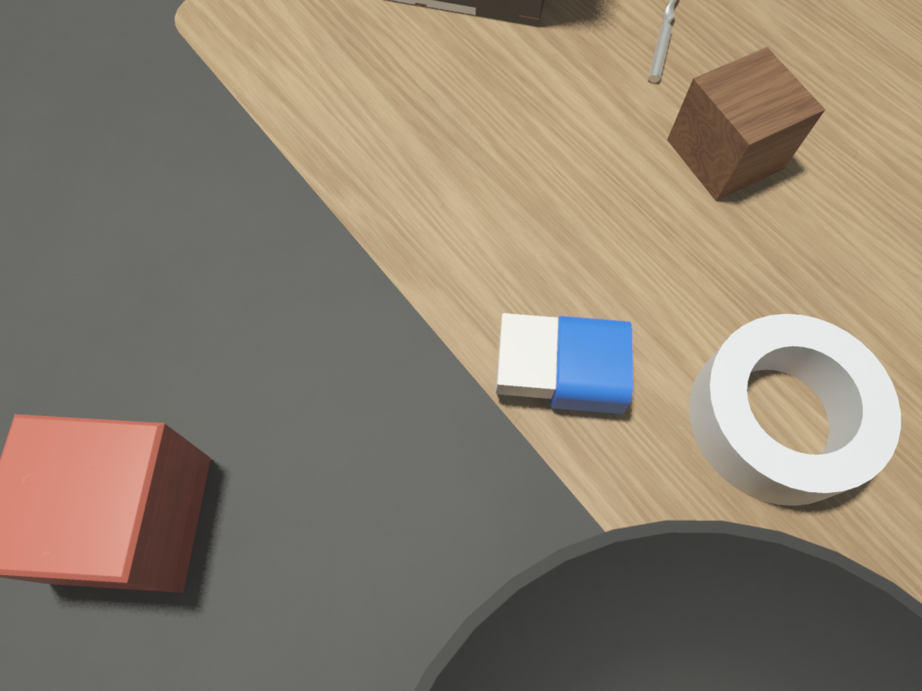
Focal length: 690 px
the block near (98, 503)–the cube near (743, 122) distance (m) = 0.211
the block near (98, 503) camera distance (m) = 0.163
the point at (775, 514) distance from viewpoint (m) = 0.200
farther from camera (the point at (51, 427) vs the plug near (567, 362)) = plug near (567, 362)
